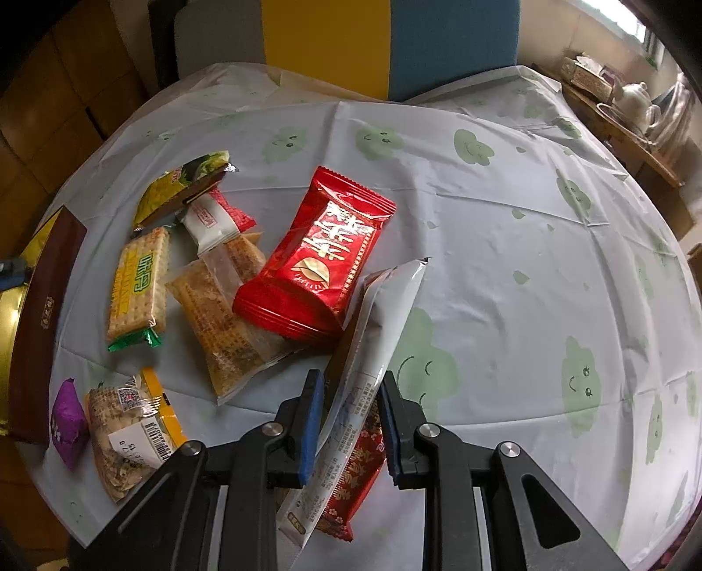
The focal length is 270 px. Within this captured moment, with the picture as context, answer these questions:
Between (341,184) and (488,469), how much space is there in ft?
0.591

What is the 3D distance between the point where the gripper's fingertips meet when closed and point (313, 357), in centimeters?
2.7

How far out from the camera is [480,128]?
0.237 metres

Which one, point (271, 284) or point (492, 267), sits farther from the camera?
point (492, 267)

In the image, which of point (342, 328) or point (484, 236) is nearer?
point (342, 328)

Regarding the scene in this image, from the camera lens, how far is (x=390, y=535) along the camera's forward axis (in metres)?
0.100

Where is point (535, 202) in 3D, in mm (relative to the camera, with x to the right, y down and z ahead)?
(171, -95, 189)

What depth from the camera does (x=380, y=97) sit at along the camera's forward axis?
0.614 meters

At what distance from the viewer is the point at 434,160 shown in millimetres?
210

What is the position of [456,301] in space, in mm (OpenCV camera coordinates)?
(66, -3, 155)

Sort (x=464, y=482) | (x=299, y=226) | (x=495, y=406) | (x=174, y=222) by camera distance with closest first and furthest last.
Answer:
(x=464, y=482), (x=495, y=406), (x=299, y=226), (x=174, y=222)

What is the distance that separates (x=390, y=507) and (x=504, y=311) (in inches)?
5.23

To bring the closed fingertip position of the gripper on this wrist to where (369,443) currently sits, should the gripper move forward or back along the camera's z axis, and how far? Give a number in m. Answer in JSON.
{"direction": "back", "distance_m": 0.025}

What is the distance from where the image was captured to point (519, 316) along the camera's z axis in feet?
0.490

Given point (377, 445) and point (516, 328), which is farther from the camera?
point (516, 328)

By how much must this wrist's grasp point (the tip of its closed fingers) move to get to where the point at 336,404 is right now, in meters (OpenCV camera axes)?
(-0.006, 0.004, -0.023)

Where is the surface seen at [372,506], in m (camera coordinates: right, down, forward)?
(0.012, 0.100, 0.109)

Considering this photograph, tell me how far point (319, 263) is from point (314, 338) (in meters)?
0.040

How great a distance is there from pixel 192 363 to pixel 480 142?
0.328 m

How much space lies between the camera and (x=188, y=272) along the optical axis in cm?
14.1

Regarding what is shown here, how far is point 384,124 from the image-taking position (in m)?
0.237

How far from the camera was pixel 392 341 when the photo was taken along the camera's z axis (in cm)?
11.9

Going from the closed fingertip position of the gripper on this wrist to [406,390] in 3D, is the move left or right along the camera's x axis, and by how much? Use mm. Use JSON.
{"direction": "right", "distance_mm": 29}

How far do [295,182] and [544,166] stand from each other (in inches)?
10.56

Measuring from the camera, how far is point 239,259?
0.145m

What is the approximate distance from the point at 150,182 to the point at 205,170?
0.138m

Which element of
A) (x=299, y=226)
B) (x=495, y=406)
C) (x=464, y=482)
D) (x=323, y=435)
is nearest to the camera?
(x=464, y=482)
